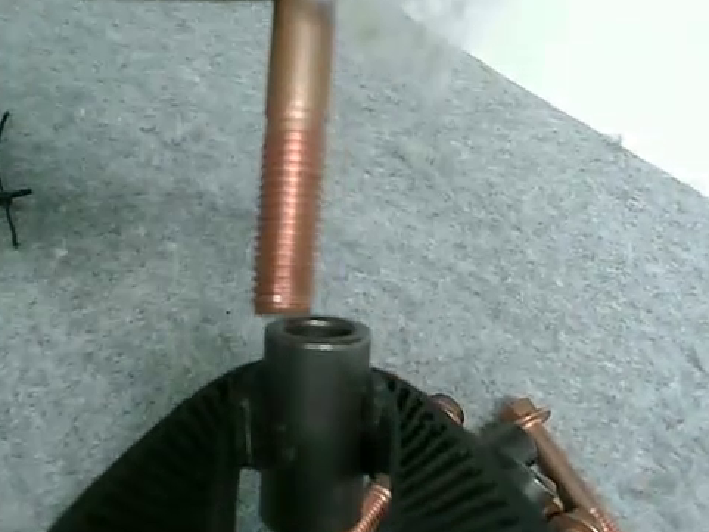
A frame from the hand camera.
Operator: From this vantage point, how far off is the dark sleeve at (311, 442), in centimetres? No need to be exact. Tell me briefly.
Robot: Estimated at 11 cm.
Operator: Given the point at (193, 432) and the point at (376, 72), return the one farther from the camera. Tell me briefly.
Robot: The point at (376, 72) is deeper.
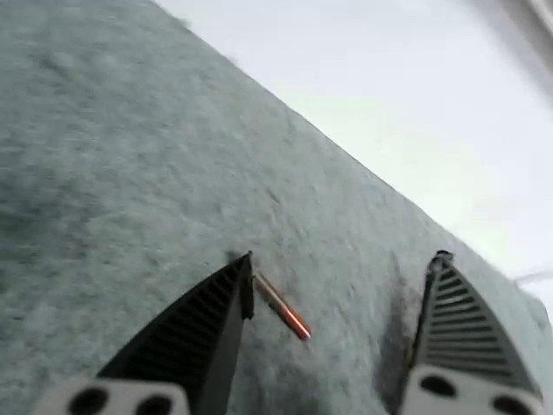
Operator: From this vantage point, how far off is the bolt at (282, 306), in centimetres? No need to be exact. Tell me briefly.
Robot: Estimated at 28 cm.
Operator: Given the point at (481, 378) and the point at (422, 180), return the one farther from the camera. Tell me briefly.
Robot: The point at (422, 180) is deeper.
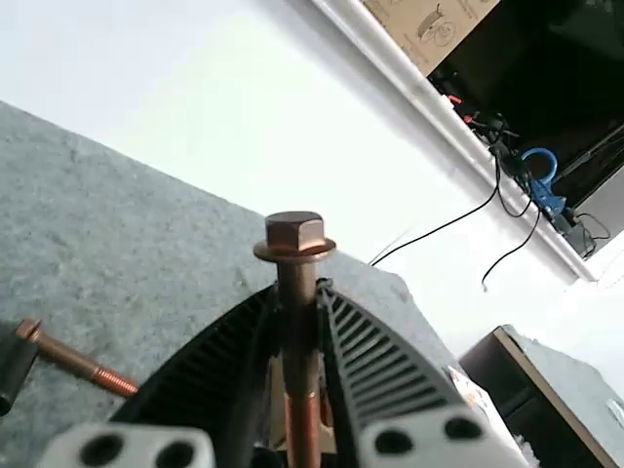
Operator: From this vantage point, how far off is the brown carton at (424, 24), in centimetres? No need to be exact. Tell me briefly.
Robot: Estimated at 53 cm.
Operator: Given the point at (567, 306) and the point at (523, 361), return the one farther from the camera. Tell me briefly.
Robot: The point at (567, 306) is deeper.
